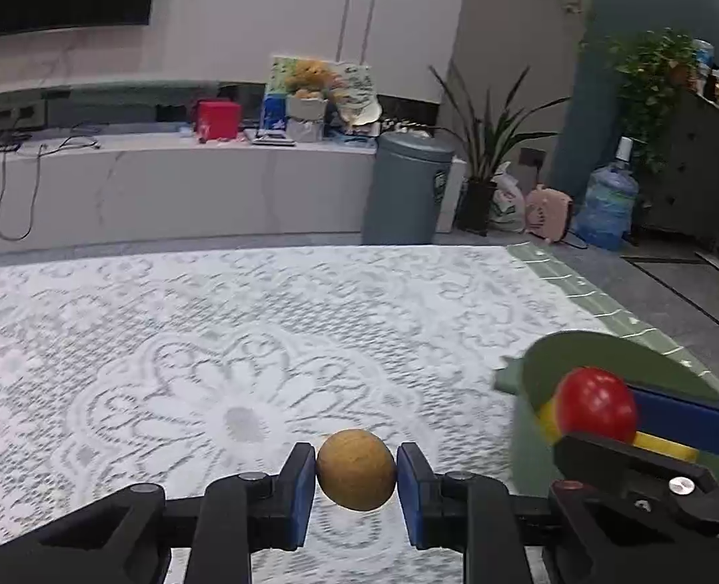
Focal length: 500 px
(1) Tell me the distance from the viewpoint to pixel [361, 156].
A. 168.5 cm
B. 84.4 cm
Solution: A
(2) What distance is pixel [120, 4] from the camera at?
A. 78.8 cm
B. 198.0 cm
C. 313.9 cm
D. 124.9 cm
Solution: D
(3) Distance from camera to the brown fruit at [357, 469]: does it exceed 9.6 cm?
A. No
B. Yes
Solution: B
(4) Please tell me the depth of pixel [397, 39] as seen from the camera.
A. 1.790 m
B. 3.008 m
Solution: A
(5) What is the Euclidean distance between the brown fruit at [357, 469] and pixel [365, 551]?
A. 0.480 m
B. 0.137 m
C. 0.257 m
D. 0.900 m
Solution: B
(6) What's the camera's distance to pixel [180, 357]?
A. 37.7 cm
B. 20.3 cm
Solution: A
